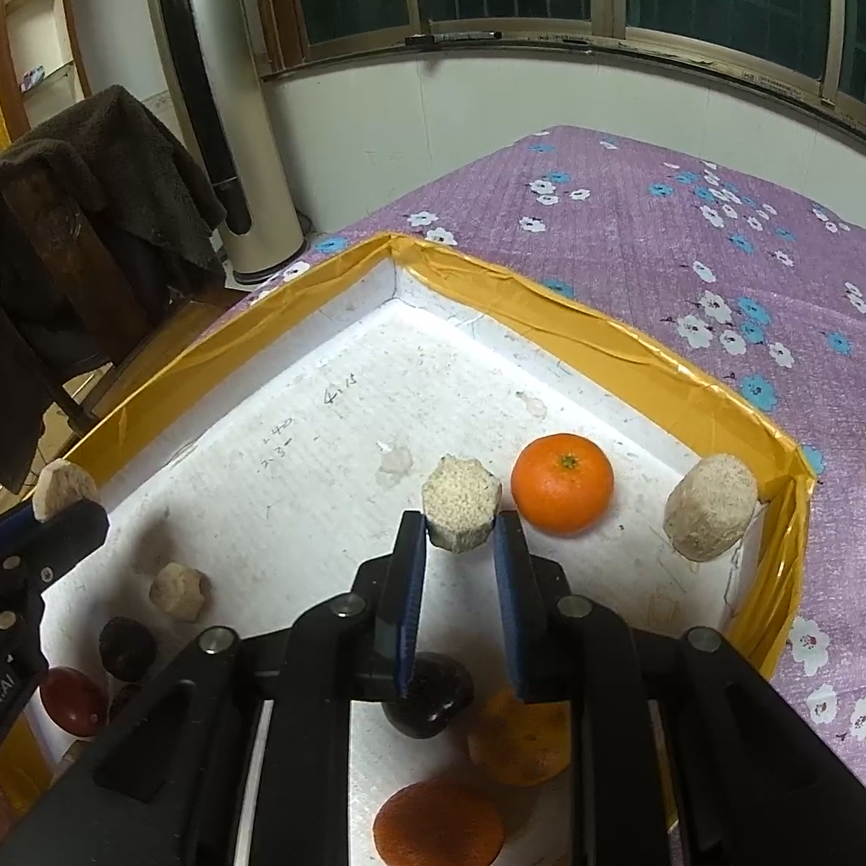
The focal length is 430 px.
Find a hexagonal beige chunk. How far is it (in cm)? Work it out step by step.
Pixel: (462, 506)
Endpoints: (444, 549), (471, 458)
Size in the image = sqrt((471 - 444)**2 + (549 - 458)**2) = 95 px
Physical size ~ 2.8 cm
Distance from the camera = focal length * physical size / size in the image = 430 * 2.8 / 95 = 12.7 cm
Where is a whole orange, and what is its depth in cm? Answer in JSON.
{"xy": [561, 485], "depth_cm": 12.9}
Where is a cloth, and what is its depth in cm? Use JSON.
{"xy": [742, 250], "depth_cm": 26.0}
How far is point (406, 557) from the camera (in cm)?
9.3
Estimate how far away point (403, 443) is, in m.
0.17
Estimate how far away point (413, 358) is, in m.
0.20
